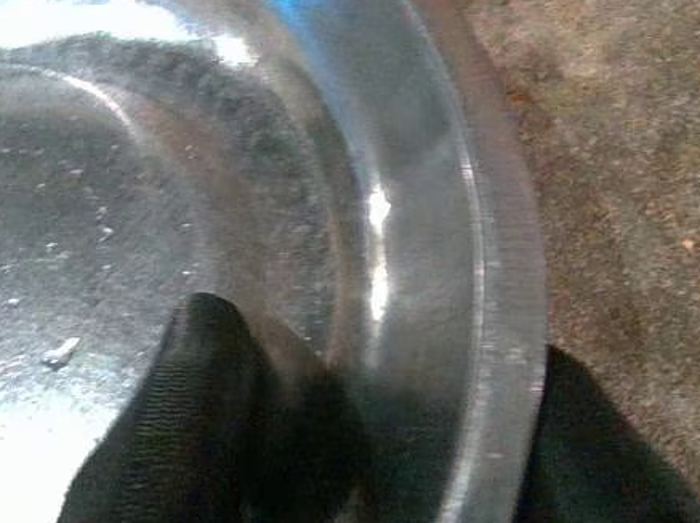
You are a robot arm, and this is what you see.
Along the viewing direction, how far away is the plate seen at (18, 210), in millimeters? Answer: 124 mm.
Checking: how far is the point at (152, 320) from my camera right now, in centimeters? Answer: 11.2 cm.
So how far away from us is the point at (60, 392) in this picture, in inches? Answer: 4.2 in.
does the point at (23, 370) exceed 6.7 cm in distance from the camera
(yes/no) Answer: Yes.
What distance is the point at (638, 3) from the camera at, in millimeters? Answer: 143 mm.
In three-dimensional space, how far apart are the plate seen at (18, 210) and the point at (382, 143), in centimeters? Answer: 7.4 cm.
